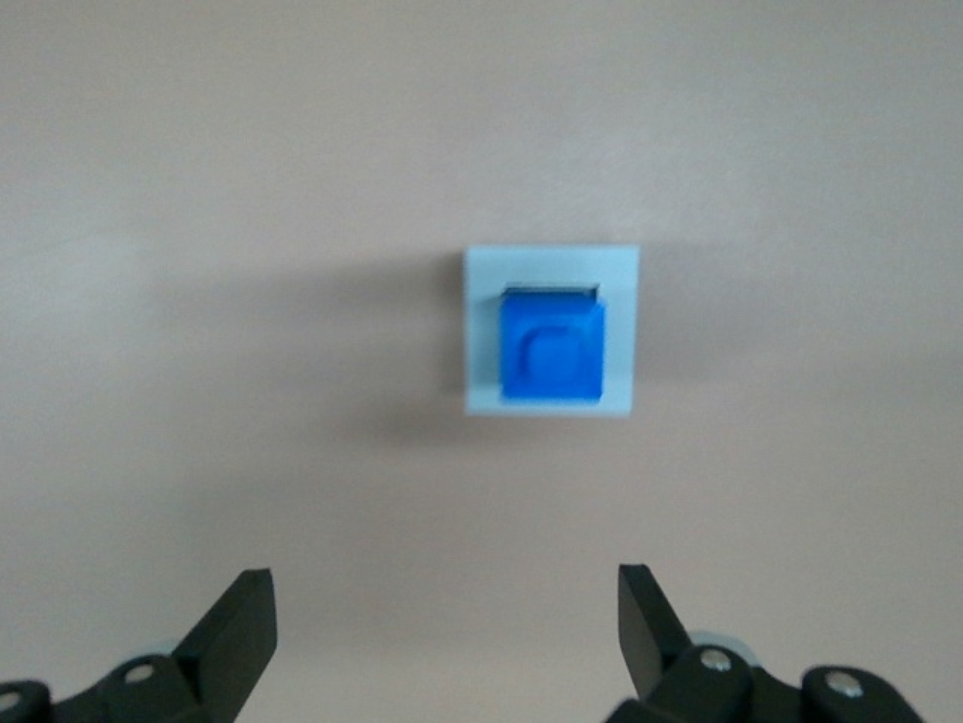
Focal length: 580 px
Relative to the gripper, the small bright-blue plastic block near (552, 327) is on the right.
